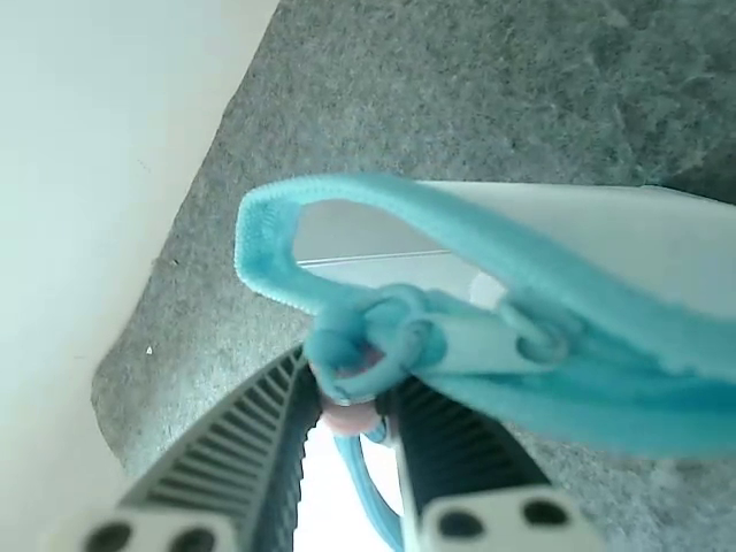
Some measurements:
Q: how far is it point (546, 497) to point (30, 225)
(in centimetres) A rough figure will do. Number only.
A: 45
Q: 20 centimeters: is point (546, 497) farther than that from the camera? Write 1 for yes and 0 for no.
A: 0
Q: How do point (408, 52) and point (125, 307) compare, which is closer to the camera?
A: point (408, 52)
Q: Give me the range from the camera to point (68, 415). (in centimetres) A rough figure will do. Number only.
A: 59
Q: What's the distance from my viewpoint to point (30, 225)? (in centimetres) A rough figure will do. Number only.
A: 41
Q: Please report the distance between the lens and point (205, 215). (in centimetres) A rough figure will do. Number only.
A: 42
